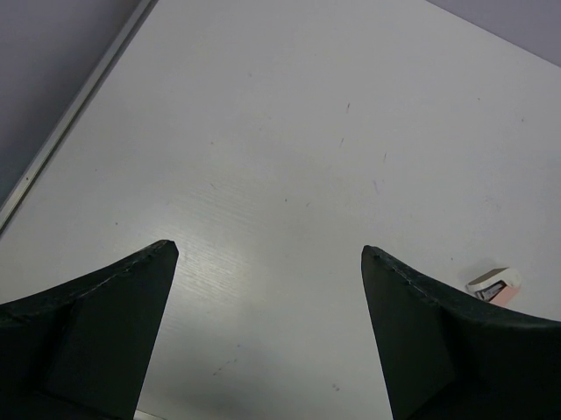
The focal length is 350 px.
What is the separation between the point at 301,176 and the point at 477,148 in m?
0.28

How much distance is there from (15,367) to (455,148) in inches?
21.38

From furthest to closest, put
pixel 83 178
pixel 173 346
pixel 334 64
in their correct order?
1. pixel 334 64
2. pixel 83 178
3. pixel 173 346

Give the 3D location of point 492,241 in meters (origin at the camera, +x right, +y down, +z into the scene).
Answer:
(0.290, 0.039, 0.467)

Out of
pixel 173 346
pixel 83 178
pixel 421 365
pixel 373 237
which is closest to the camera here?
pixel 421 365

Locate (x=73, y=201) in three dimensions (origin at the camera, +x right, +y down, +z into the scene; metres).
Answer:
(-0.226, -0.013, 0.372)

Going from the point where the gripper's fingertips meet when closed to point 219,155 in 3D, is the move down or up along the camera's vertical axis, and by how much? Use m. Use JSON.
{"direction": "up", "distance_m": 0.087}

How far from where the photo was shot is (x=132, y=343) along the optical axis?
11.0cm

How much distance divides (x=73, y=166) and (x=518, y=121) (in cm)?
63.3

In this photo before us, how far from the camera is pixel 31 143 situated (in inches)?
15.56

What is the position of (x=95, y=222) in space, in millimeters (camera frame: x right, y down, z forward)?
(-200, 10, 371)

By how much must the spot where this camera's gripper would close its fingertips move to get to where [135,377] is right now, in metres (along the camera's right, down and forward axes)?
(-0.042, 0.038, -0.037)

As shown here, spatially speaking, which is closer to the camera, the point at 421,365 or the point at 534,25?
the point at 421,365

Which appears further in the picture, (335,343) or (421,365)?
(335,343)

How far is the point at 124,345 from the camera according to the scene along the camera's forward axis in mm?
104

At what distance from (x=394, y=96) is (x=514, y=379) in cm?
50.0

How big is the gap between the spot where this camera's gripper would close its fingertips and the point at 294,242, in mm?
262

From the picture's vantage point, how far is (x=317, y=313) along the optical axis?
0.39 meters

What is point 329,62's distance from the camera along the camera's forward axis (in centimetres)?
49.1

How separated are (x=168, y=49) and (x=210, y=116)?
4.33 inches

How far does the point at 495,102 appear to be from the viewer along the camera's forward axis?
1.760 ft

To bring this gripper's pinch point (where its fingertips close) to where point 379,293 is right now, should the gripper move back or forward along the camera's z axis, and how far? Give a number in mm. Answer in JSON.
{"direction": "back", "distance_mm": 27}

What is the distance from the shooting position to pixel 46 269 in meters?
0.35

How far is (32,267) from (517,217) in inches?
24.00

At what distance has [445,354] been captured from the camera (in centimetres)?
7.3

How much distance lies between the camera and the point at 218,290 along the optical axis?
0.38 m

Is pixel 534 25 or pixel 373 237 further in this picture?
pixel 534 25
